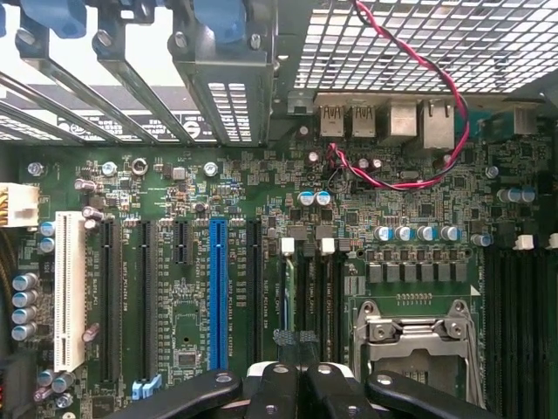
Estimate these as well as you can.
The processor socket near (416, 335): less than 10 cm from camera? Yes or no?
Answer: No
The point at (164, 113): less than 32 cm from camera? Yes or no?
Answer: Yes
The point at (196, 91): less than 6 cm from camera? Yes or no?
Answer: No
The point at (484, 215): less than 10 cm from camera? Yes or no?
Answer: No
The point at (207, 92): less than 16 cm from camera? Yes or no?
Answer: Yes
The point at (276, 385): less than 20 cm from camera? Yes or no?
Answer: Yes
